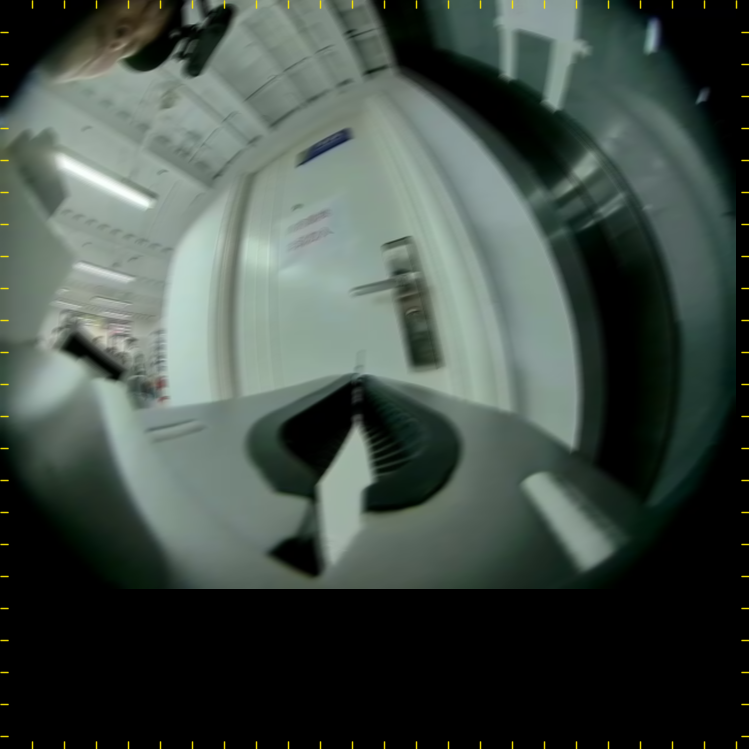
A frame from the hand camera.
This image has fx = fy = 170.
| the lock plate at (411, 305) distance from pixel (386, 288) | 7.3 centimetres |
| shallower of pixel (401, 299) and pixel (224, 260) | pixel (401, 299) |
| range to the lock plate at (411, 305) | 39.5 centimetres |
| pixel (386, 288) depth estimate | 37.8 centimetres |
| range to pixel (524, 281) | 28.9 centimetres |
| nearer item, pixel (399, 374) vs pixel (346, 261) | pixel (399, 374) |
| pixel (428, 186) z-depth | 39.7 centimetres |
